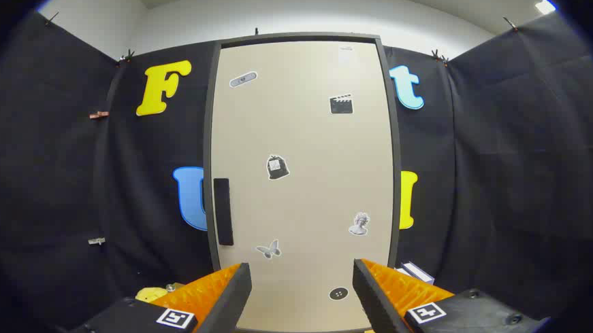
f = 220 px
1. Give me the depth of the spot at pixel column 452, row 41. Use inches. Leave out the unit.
38.3
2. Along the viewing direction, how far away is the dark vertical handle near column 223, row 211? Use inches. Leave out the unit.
15.7
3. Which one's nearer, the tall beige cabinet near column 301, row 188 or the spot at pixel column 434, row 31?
tall beige cabinet near column 301, row 188
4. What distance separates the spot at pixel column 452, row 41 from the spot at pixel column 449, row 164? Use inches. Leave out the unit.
39.3
